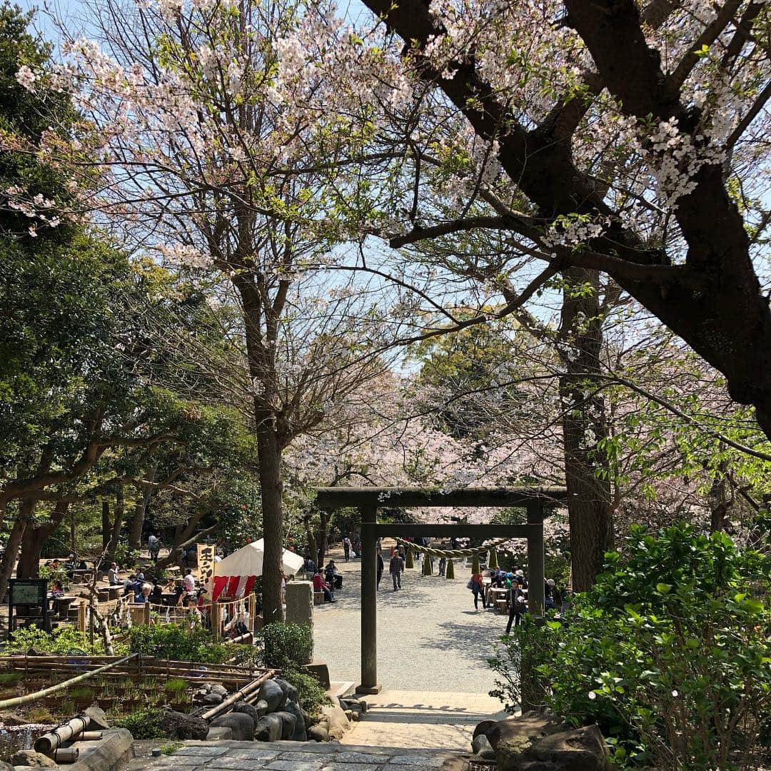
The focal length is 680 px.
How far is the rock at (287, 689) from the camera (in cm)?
758.2
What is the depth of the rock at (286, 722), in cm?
668.8
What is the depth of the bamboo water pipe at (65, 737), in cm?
469.1
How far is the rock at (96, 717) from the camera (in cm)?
520.3
